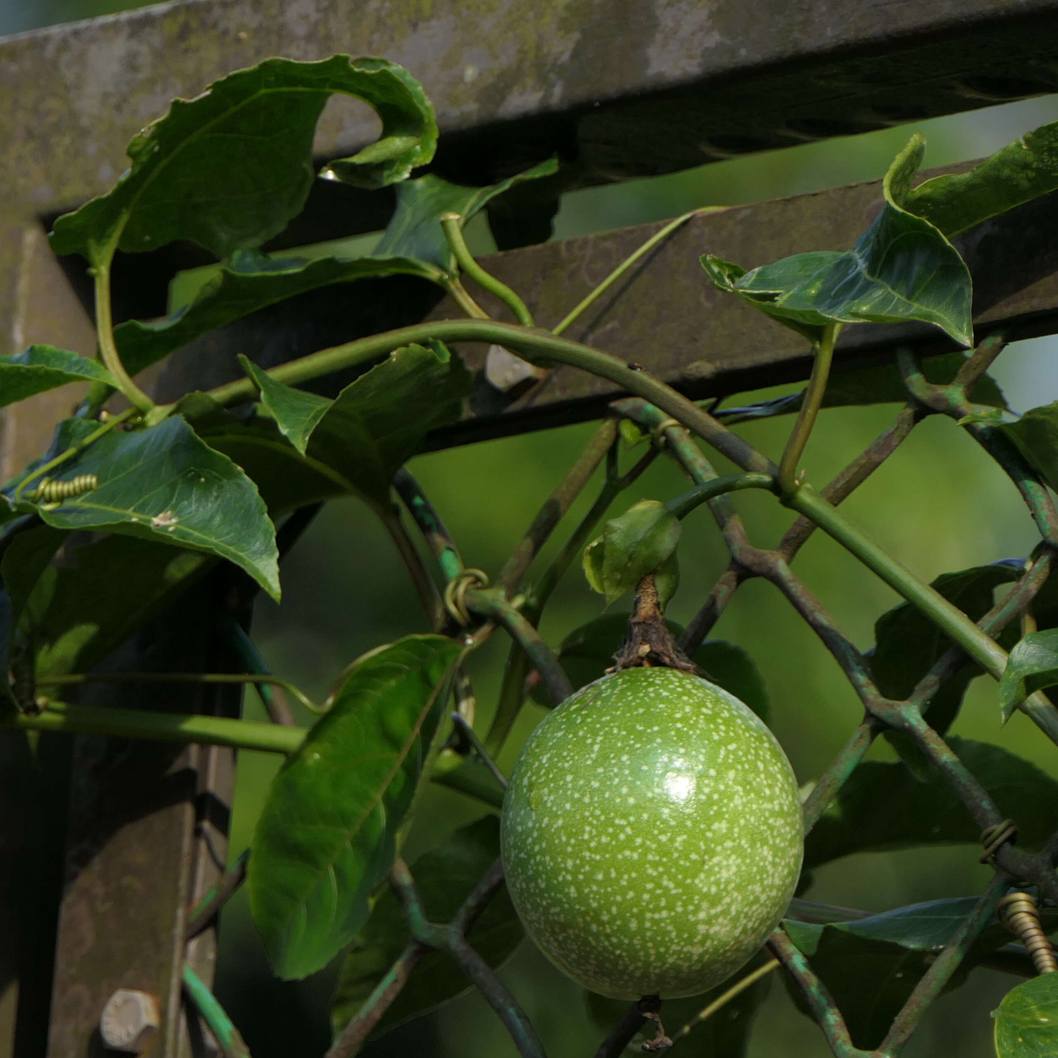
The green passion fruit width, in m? I'd put it at 0.050 metres.
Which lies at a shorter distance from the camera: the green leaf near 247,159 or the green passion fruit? The green passion fruit is closer.
